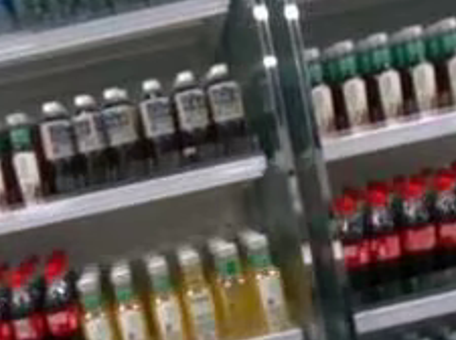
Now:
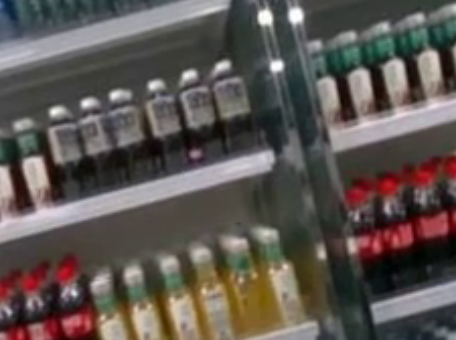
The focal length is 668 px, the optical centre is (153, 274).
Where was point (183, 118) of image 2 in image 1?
[177, 120]
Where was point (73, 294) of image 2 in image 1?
[60, 291]
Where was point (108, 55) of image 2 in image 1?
[105, 52]
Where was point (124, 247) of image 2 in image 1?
[114, 246]
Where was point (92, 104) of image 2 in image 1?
[86, 101]
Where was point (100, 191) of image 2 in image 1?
[90, 189]
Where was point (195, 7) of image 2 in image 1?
[193, 8]
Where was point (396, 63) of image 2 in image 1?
[391, 75]
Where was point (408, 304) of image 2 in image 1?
[392, 315]
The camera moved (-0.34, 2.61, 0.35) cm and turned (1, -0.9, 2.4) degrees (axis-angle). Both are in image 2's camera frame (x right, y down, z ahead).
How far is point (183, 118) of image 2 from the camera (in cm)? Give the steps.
Same point in image 1: (177, 120)
Lens distortion: small
Without the rotation = (177, 120) rotated by (-1, 0.9, -2.4) degrees = (181, 131)
Shift in y = 131 − 118 = 13 px
Pixels from centre = 131 − 274 = -143 px
Depth = (focal length × move down − pixels from centre × move ahead) / shift = (668 × 2.61 − (-143) × 0.35) / 13 = (1743.48 − (-50.05)) / 13 = 1793.53 / 13 = 138.0 cm
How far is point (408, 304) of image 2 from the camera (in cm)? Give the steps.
Same point in image 1: (392, 315)
Lens distortion: small
Without the rotation = (392, 315) rotated by (-1, 0.9, -2.4) degrees = (406, 317)
Shift in y = 317 − 304 = 13 px
Pixels from centre = 317 − 274 = 43 px
Depth = (focal length × move down − pixels from centre × move ahead) / shift = (668 × 2.61 − 43 × 0.35) / 13 = (1743.48 − 15.05) / 13 = 1728.43 / 13 = 133.0 cm
